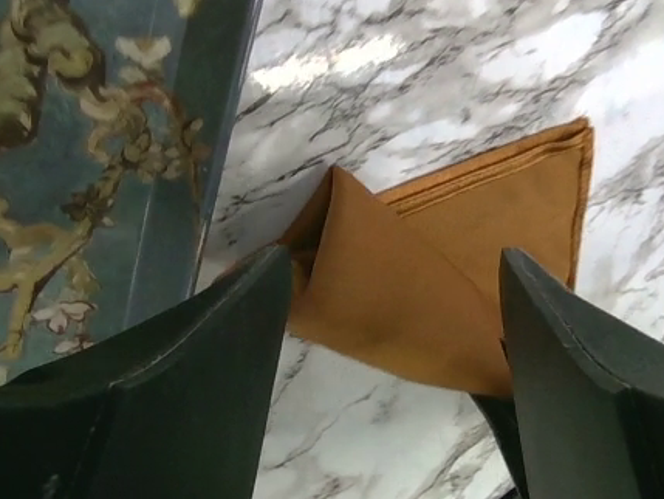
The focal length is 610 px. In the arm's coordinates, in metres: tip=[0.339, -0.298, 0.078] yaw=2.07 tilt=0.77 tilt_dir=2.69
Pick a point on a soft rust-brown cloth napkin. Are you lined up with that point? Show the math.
Soft rust-brown cloth napkin: pixel (395, 265)
Where the gripper would land, going straight down: (275, 173)
Offset right in the image ≈ 0.037 m
Offset up in the image ≈ -0.044 m
Image right, in the arm's axes = (cos(yaw), sin(yaw)) = (cos(2.07), sin(2.07)) = (-0.479, 0.878)
Image up, in the arm's axes = (-sin(yaw), cos(yaw)) = (-0.878, -0.479)
Move = offset right × image right + offset up × image up = 0.037 × (-0.479, 0.878) + (-0.044) × (-0.878, -0.479) = (0.021, 0.054) m
Target = tip + move = (0.339, -0.298) + (0.021, 0.054) = (0.360, -0.244) m
Length of the move = √(0.021² + 0.054²) = 0.058 m
Lined up (within 0.02 m)? 0.058 ≥ 0.02, so no
